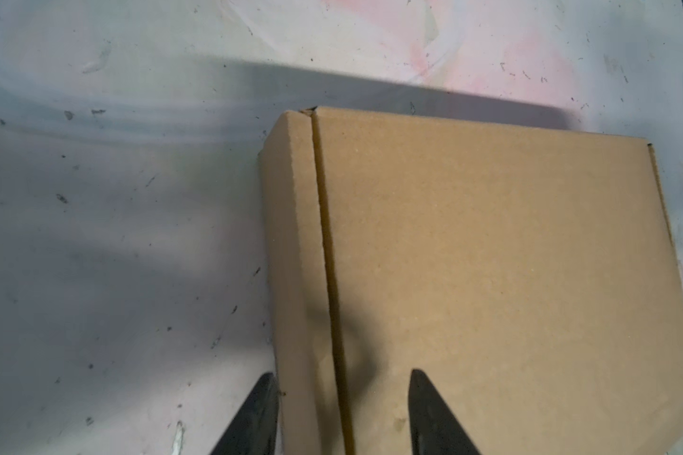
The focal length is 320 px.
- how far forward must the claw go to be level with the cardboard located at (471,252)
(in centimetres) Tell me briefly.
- Estimated 4.8 centimetres.
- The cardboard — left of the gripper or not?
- No
